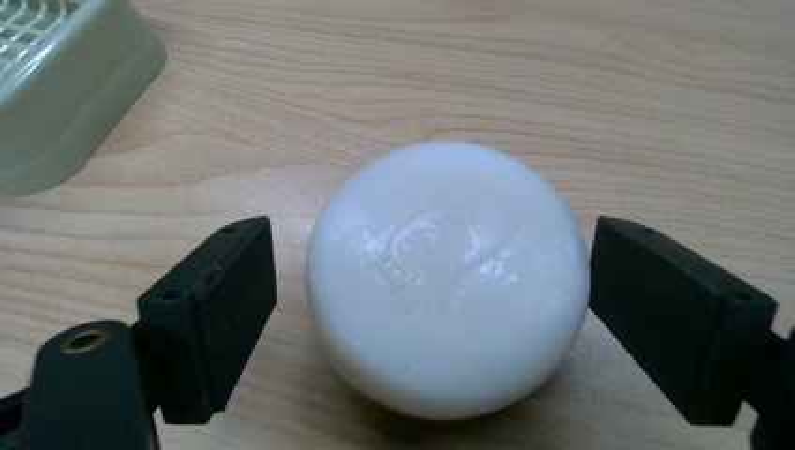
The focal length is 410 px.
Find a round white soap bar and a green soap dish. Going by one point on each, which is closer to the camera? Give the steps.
Round white soap bar: at (449, 257), depth: about 8.7 cm
Green soap dish: at (81, 49), depth: about 13.8 cm
Compare the depths: 8.7 < 13.8
Answer: round white soap bar
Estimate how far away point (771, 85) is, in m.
0.156
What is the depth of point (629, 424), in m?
0.104
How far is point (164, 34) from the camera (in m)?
0.182
